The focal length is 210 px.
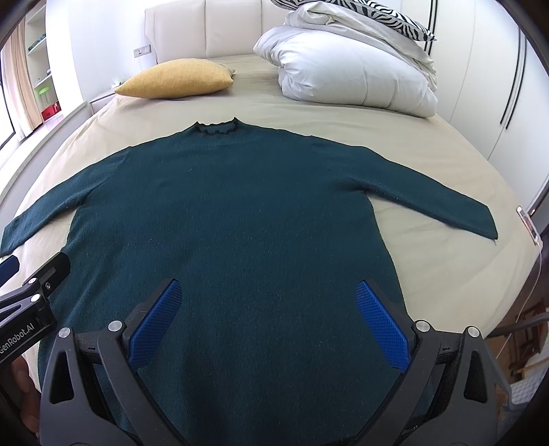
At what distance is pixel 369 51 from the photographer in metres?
0.530

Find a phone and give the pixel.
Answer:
[528,225]
